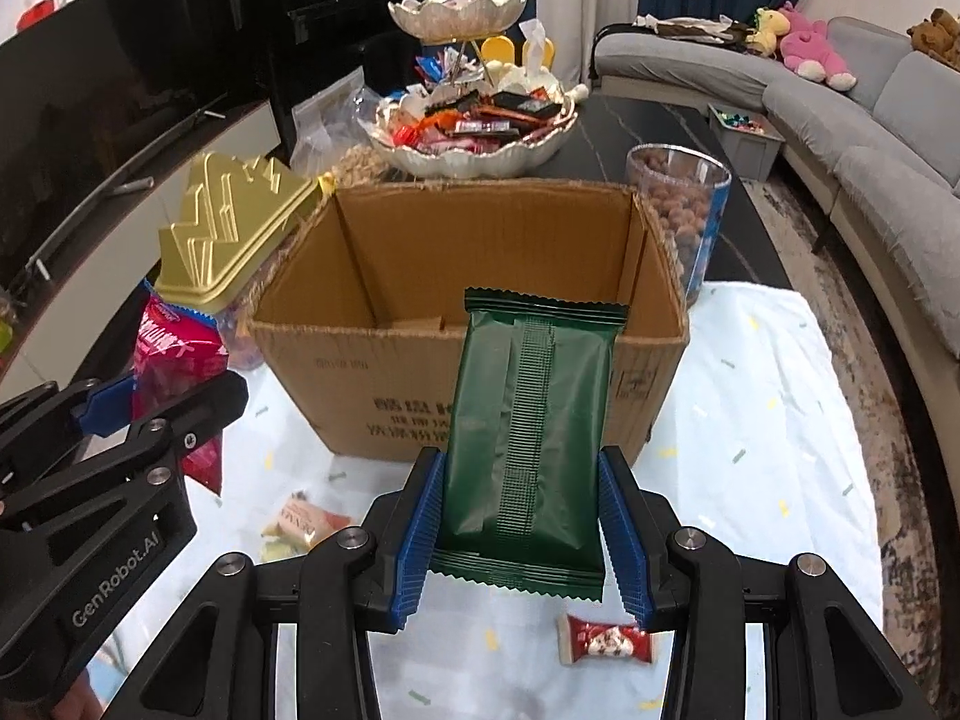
The physical width of the dark green bar packet comes out to 0.04 m.
The distance separating the dark green bar packet at (535, 420) and the small red-and-white candy at (608, 642) is roughly 0.18 m.
